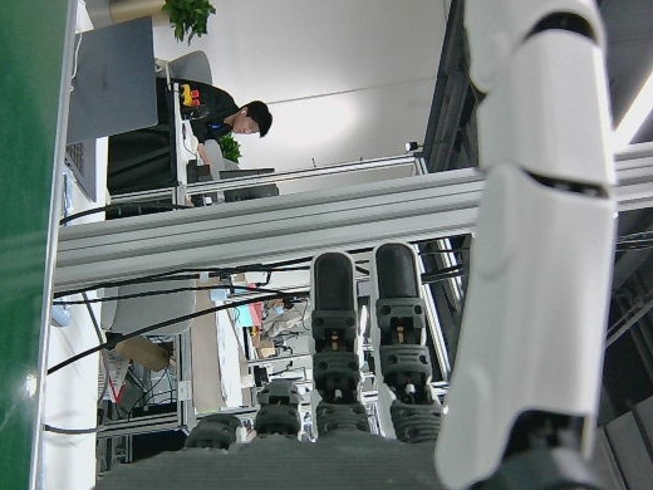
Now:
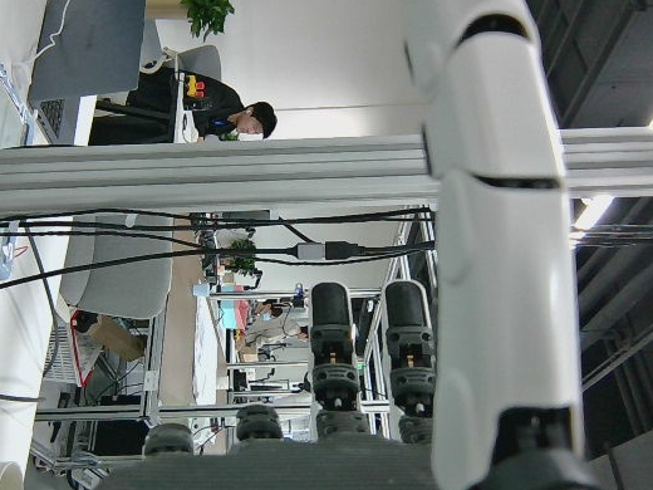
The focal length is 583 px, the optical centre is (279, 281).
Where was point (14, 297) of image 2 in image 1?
[65, 334]
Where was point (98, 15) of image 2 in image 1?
[109, 55]
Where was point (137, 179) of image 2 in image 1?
[206, 239]
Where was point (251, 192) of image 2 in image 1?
[311, 241]
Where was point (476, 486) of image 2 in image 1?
on the gripper
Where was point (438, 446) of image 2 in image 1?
on the gripper
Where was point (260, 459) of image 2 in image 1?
on the gripper
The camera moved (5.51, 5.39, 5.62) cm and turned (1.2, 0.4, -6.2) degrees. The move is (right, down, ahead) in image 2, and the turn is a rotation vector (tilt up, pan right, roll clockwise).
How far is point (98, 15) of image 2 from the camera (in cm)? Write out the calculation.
In image 1: (109, 55)
Lens distortion: small
Corrected for the turn = (109, 55) rotated by (-1.2, -0.4, 6.2) degrees = (131, 51)
Shift in y = 51 - 15 = 36 px
Pixels from centre = 51 - 281 = -230 px
Depth = (focal length × move down - pixels from centre × move ahead) / shift = (583 × 5.39 - (-230) × 5.62) / 36 = (3142.37 - (-1292.6)) / 36 = 4434.97 / 36 = 123.2 cm
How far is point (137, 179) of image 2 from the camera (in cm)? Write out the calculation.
In image 1: (206, 239)
Lens distortion: small
Corrected for the turn = (206, 239) rotated by (-1.2, -0.4, 6.2) degrees = (206, 243)
Shift in x = 206 - 137 = 69 px
Pixels from centre = 206 - 279 = -73 px
Depth = (focal length × move right - pixels from centre × move ahead) / shift = (583 × 5.51 - (-73) × 5.62) / 69 = (3212.33 - (-410.26)) / 69 = 3622.59 / 69 = 52.5 cm
